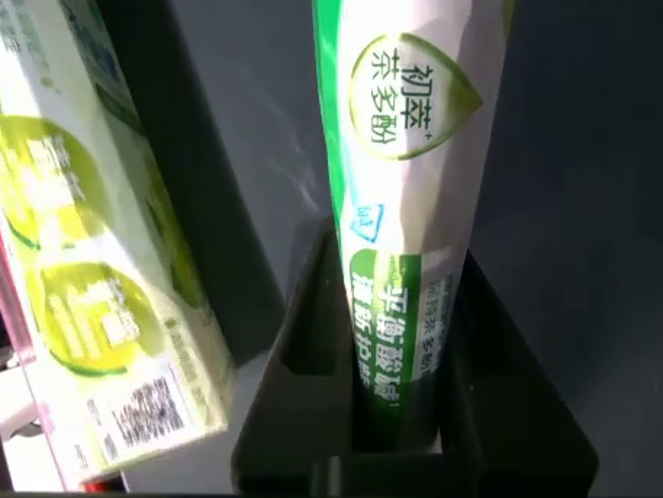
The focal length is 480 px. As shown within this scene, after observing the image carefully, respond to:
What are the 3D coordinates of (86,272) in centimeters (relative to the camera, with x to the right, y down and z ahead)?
(-5.6, 0.5, 11.1)

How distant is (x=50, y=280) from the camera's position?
0.110m

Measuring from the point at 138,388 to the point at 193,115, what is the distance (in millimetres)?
93

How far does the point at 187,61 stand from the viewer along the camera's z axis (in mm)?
163

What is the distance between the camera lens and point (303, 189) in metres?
0.169

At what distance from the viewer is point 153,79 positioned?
0.163 metres

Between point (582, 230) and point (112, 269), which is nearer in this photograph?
point (112, 269)

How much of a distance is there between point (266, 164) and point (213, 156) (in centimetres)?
1.8

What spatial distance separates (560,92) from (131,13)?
158 millimetres

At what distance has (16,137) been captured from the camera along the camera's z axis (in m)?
0.107

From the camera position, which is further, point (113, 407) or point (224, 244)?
point (224, 244)

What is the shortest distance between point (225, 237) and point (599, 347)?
0.154m

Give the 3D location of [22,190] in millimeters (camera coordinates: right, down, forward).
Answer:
(-69, -13, 108)

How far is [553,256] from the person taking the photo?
0.182m

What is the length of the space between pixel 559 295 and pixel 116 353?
0.515ft

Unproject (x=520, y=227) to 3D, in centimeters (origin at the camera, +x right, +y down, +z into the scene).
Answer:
(7.3, -0.8, 18.0)

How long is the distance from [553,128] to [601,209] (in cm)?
3.8

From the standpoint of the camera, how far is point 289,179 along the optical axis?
168mm

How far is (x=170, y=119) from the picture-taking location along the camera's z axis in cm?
16.4

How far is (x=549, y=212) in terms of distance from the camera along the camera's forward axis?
0.593 feet

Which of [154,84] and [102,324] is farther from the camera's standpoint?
[154,84]
